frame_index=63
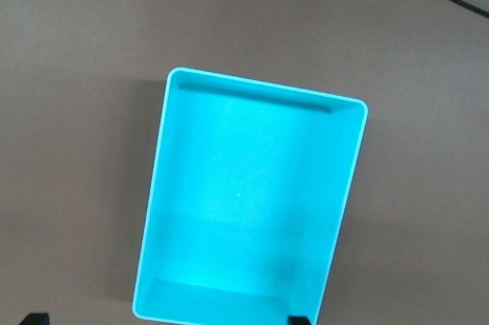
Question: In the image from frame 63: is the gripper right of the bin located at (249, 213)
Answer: No

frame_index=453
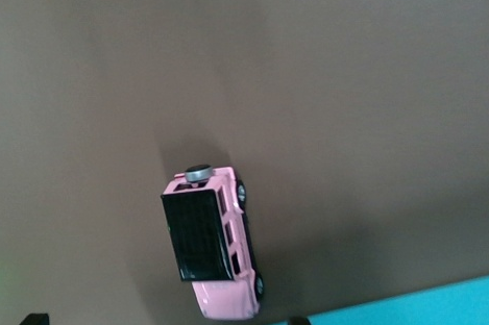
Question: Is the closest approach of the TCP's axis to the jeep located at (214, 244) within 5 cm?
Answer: Yes

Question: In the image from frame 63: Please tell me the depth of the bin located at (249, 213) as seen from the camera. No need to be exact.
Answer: About 59 cm

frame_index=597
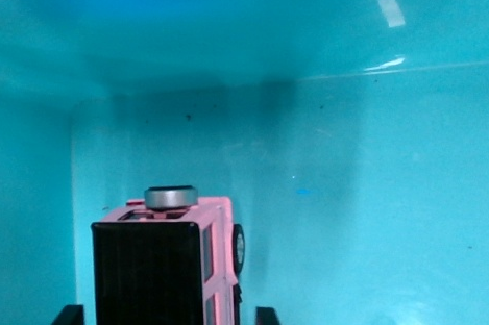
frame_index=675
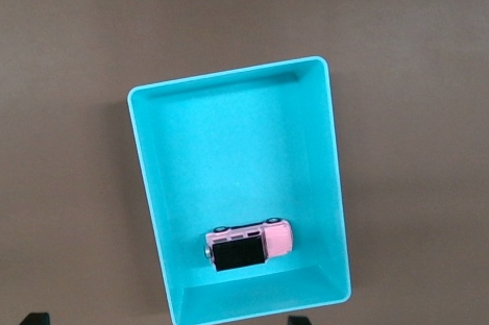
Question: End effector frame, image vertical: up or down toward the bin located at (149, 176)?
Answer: Up

